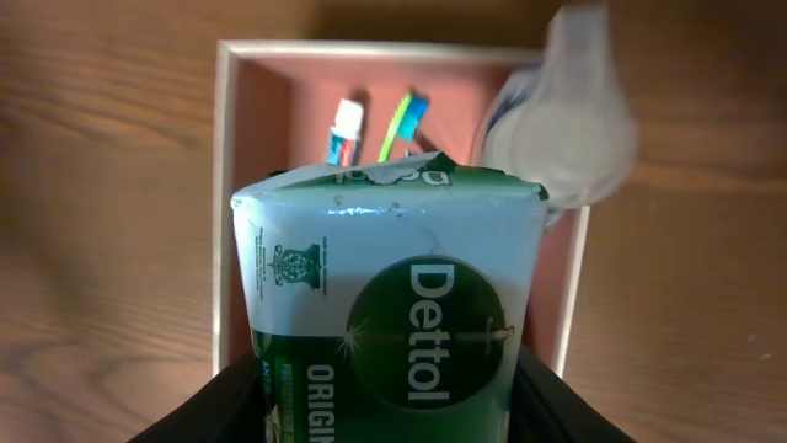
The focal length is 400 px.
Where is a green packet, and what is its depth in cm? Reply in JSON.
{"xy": [389, 246], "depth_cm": 6.5}
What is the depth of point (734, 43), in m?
0.249
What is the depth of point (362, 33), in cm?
28.5
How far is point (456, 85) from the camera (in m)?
0.268
